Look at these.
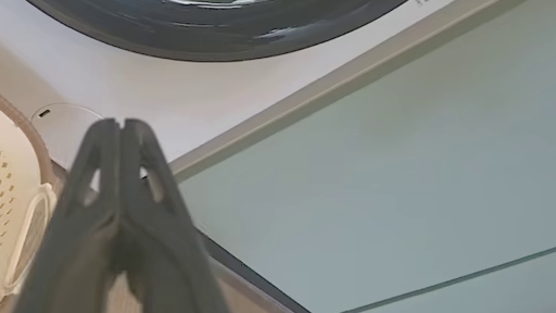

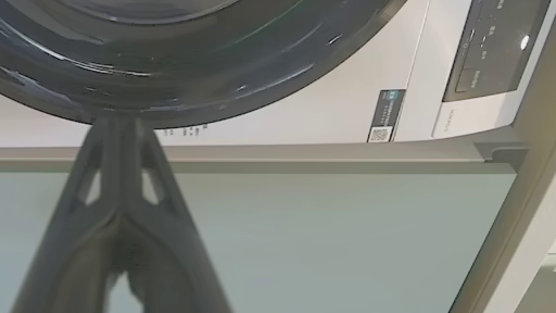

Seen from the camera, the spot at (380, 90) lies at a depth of 53.9 cm.
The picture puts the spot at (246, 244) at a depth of 67.6 cm.
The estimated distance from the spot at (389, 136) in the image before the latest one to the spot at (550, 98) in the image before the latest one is 15.6 cm.
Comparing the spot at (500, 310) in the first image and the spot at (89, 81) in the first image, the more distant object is the spot at (500, 310) in the first image.
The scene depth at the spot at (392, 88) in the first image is 59.2 cm.
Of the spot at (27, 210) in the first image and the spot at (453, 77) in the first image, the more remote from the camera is the spot at (453, 77) in the first image.
